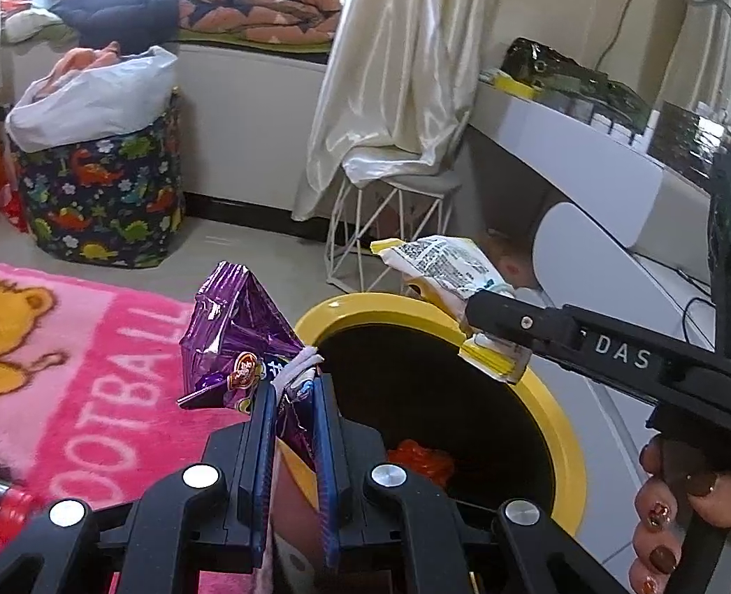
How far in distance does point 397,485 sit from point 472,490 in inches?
15.19

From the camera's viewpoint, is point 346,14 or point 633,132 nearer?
point 633,132

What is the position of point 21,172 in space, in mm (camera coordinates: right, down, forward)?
(-940, -356, 878)

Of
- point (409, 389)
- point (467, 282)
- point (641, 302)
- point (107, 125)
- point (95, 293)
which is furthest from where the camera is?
point (107, 125)

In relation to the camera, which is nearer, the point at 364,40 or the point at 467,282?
the point at 467,282

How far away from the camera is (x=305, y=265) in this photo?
56.84 inches

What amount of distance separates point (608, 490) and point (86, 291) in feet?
2.280

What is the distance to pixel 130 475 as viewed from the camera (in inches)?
8.67

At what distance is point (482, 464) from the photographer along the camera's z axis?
0.410 m

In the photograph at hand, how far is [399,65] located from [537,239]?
0.668m

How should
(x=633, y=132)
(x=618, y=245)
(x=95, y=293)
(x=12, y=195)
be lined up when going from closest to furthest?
1. (x=95, y=293)
2. (x=618, y=245)
3. (x=633, y=132)
4. (x=12, y=195)

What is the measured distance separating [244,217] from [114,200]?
57.5 centimetres

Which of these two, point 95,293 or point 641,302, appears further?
point 641,302

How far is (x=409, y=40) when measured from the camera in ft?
3.485

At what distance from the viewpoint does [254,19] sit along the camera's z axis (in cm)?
113.0

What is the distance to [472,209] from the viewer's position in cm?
149.6

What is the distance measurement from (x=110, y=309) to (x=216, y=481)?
31.7cm

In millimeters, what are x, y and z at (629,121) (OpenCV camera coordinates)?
(835, -518, 1060)

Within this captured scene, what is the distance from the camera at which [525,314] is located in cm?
17.8

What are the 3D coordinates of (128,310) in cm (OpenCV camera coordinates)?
(-20.2, 1.2, 33.1)

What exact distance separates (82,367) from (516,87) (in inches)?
49.32

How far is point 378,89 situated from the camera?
1.210 m

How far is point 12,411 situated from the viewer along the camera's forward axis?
214 millimetres
